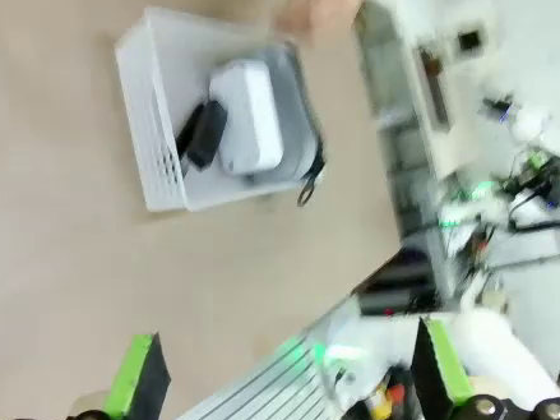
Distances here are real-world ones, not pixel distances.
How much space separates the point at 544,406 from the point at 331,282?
2.378 ft

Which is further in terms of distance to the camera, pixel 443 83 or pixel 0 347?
pixel 443 83

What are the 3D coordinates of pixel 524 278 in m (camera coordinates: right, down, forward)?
(1.985, 0.550, 3.346)

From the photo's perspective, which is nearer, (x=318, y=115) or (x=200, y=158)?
(x=200, y=158)

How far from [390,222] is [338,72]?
14.78 inches

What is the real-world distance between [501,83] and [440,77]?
136.3cm

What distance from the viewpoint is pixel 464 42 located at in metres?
2.243

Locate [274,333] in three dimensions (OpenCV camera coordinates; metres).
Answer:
(-0.007, 0.182, 0.659)

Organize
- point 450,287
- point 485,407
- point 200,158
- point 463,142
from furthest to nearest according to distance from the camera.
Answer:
point 463,142 > point 450,287 > point 200,158 > point 485,407

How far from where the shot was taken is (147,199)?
503 mm

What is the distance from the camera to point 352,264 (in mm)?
886

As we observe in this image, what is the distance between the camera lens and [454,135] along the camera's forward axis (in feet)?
7.332

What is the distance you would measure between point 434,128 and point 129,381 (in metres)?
1.978

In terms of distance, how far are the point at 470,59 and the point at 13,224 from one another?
8.011ft

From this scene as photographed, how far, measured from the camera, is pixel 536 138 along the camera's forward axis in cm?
176.3

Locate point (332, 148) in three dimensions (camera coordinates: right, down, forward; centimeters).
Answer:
(10.2, -11.9, 88.5)

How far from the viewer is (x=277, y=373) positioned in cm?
85.7

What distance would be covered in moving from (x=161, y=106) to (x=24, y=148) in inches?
5.61

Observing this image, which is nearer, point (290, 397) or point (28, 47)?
point (28, 47)

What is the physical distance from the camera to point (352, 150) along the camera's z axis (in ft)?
3.158

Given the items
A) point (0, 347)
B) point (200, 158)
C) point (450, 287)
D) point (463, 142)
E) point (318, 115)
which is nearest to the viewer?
point (0, 347)

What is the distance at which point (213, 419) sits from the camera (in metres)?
0.702

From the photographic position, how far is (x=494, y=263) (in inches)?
126.30
